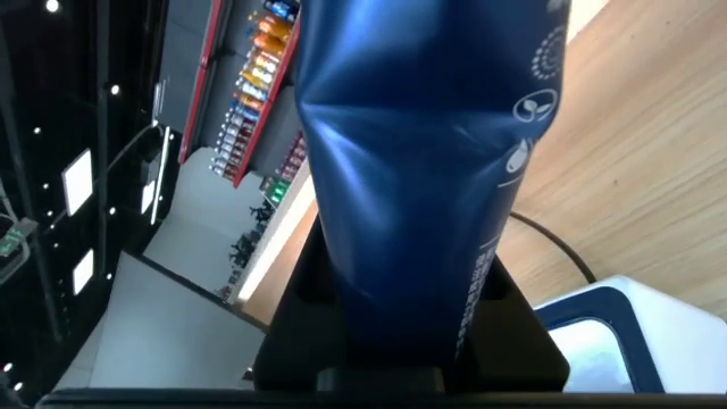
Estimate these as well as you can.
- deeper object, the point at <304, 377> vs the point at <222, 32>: The point at <222, 32>
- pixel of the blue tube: <420, 169>
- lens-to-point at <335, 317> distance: 7.7 cm
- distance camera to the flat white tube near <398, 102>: No flat white tube visible
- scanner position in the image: <608, 330>
